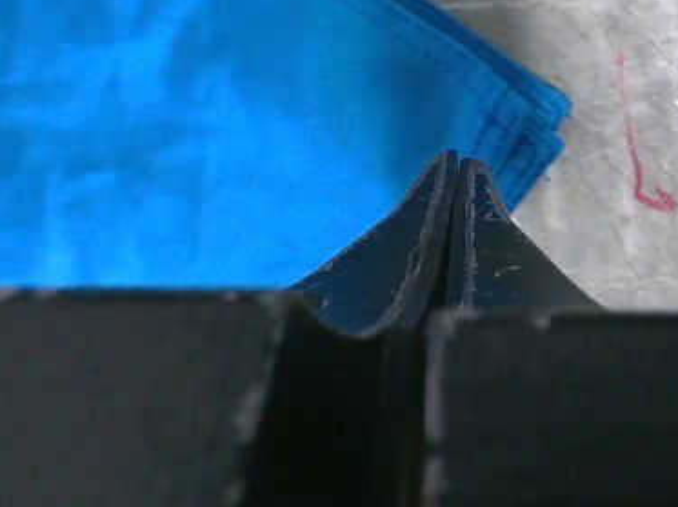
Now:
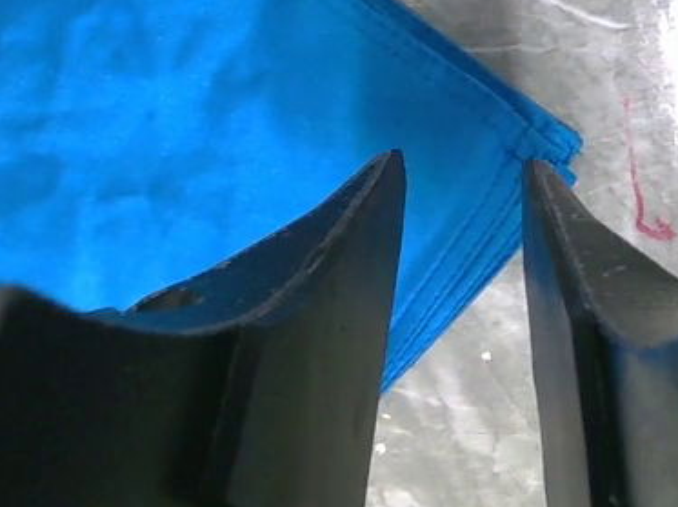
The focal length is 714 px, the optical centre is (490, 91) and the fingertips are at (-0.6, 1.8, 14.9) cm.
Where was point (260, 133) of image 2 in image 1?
[227, 102]
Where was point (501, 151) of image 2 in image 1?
[480, 116]
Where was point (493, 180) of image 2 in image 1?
[473, 147]
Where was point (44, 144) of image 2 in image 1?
[6, 118]
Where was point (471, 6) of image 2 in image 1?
out of view
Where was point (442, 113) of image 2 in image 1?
[416, 76]
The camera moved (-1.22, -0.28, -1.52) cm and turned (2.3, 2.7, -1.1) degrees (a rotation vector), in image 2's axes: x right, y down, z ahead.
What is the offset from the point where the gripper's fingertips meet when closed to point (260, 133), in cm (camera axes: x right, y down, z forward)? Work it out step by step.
In image 1: (227, 102)
Lens distortion: small
With the camera's turn undone = (227, 102) rotated by (-2.3, -2.7, 1.1) degrees = (187, 126)
Parallax in x = 187 - 260 = -73 px
Pixels from centre = 187 - 490 = -303 px
Depth = (focal length × move right - pixels from centre × move ahead) / parallax = (714 × (-1.22) - (-303) × (-1.52)) / (-73) = (-871.08 - 460.56) / (-73) = -1331.64 / (-73) = 18.2 cm
Right of the camera = (x - centre x) × depth / focal length = (260 - 490) × 18.2 / 714 = -5.9 cm
Down from the camera = (y - centre y) × depth / focal length = (133 - 91) × 18.2 / 714 = 1.1 cm
From the fingertips = (right, down, depth) - fingertips = (-5.9, 1.1, 18.2) - (-0.6, 1.8, 14.9) = (-5.3, -0.7, 3.3) cm
Would closing now pinch that exact spot? no
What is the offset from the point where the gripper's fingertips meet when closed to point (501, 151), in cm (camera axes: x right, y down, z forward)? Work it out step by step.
In image 1: (480, 116)
Lens distortion: small
With the camera's turn undone = (480, 116) rotated by (-2.3, -2.7, 1.1) degrees = (445, 144)
Parallax in x = 445 - 501 = -56 px
Pixels from centre = 445 - 490 = -45 px
Depth = (focal length × move right - pixels from centre × move ahead) / parallax = (714 × (-1.22) - (-45) × (-1.52)) / (-56) = (-871.08 - 68.4) / (-56) = -939.48 / (-56) = 16.8 cm
Right of the camera = (x - centre x) × depth / focal length = (501 - 490) × 16.8 / 714 = 0.3 cm
Down from the camera = (y - centre y) × depth / focal length = (151 - 91) × 16.8 / 714 = 1.4 cm
From the fingertips = (right, down, depth) - fingertips = (0.3, 1.4, 16.8) - (-0.6, 1.8, 14.9) = (0.9, -0.4, 1.9) cm
Would closing now pinch that exact spot? maybe
